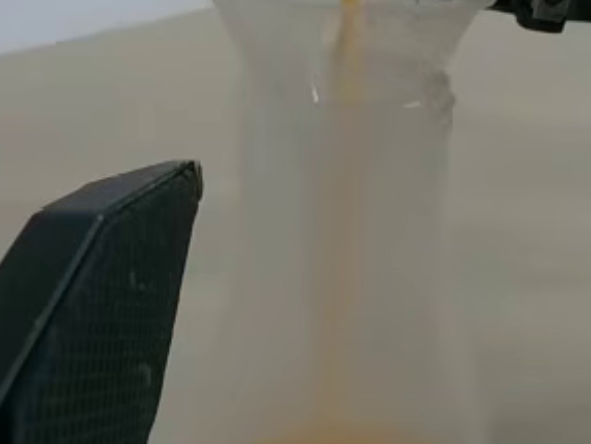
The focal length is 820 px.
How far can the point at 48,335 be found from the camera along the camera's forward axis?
2.62 inches

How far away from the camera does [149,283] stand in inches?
3.45

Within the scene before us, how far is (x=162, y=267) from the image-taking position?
0.302ft

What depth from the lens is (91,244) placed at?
0.244 feet

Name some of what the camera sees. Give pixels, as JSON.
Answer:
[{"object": "bottle", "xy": [341, 329]}, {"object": "funnel", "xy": [333, 11]}]

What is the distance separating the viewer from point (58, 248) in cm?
7.4

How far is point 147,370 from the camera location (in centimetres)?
8.6

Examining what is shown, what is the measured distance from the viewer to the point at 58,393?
6.8 cm

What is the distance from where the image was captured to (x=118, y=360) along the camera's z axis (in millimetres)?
78
